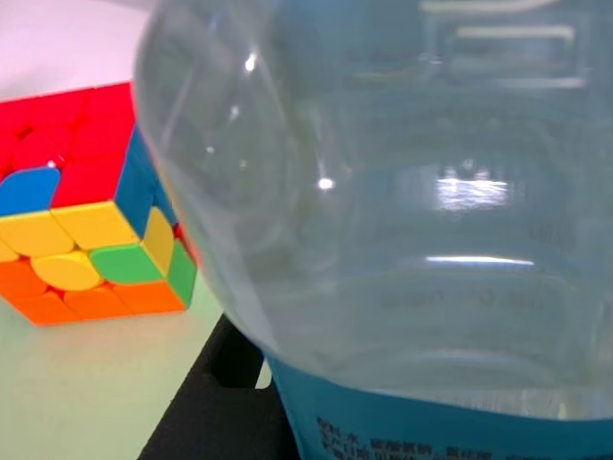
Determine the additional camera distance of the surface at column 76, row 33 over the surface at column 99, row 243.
181 millimeters
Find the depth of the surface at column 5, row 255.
182 millimeters
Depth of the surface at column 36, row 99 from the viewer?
204 millimeters
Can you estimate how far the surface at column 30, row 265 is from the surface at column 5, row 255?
7 millimeters
